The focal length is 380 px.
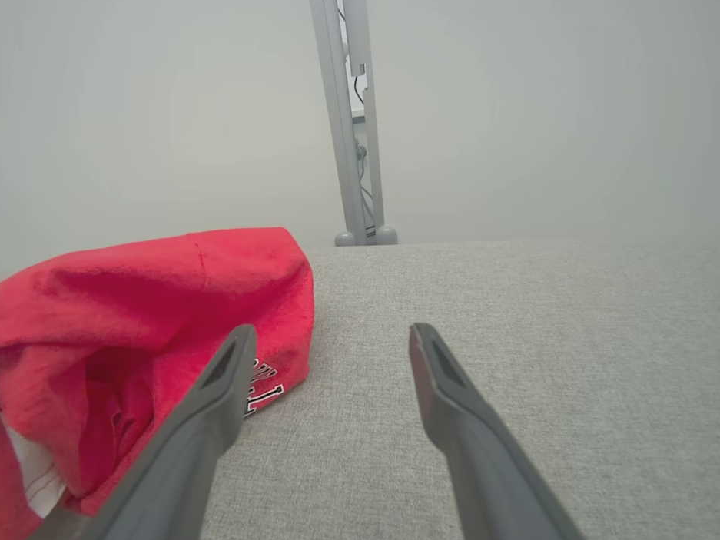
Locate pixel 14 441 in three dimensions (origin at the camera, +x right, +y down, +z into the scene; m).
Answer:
(-0.127, 0.064, 0.126)

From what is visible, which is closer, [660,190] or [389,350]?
[389,350]

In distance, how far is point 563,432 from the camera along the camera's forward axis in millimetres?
195

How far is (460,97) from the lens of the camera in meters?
0.584

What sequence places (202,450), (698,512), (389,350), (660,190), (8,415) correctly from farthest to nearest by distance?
(660,190) → (389,350) → (698,512) → (8,415) → (202,450)

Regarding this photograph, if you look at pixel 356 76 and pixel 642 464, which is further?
pixel 356 76

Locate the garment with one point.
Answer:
(142,318)

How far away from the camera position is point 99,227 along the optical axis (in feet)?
2.479

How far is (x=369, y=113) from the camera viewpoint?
61.1cm

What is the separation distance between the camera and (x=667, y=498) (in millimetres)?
165

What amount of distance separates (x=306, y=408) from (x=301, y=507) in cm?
5.5

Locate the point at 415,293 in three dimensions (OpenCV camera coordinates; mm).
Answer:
(44, 19, 308)

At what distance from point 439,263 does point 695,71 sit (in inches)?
19.59

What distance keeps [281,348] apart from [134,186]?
658 millimetres

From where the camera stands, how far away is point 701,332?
247 mm

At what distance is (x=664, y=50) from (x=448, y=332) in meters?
0.546

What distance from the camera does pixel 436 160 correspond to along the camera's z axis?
2.100ft

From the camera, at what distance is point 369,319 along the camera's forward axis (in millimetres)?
282
